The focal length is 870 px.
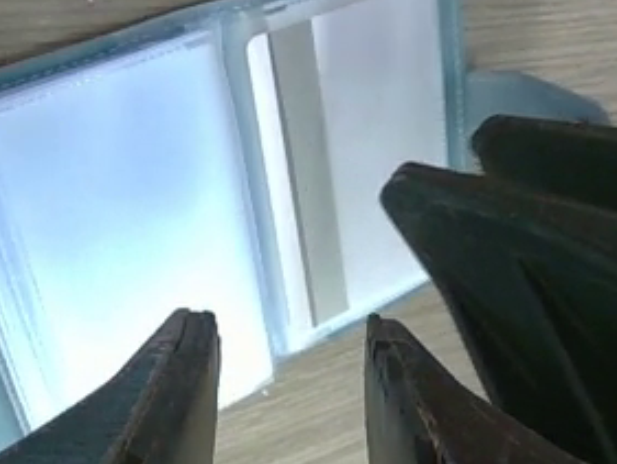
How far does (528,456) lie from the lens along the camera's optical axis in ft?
0.278

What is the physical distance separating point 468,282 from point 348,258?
2.24 inches

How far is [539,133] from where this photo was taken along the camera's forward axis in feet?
0.690

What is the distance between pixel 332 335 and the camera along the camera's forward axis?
254 mm

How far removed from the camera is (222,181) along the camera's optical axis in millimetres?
204

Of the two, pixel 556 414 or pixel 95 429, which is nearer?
pixel 95 429

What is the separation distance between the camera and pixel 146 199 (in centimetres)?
19.3

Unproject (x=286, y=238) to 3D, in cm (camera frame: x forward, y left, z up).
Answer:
(22.4, 0.6, -0.2)

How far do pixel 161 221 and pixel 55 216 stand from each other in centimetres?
2.5

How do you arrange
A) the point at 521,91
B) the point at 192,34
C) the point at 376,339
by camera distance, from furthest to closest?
the point at 521,91
the point at 192,34
the point at 376,339

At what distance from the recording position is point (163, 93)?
7.41 inches

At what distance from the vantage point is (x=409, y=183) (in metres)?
0.194

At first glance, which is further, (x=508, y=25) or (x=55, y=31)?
(x=508, y=25)

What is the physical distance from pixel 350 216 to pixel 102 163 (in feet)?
0.257

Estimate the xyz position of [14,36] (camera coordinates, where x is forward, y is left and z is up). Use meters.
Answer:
(0.177, 0.061, 0.040)

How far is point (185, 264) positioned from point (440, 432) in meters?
0.122

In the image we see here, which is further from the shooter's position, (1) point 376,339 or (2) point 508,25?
(2) point 508,25

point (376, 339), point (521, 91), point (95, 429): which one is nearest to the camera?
point (95, 429)

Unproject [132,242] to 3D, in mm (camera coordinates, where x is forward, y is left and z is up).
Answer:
(194, 40, -3)

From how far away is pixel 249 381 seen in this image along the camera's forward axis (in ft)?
0.766

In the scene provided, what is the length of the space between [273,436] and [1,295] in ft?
0.351

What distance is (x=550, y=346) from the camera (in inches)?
6.97

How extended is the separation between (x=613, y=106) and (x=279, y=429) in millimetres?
160
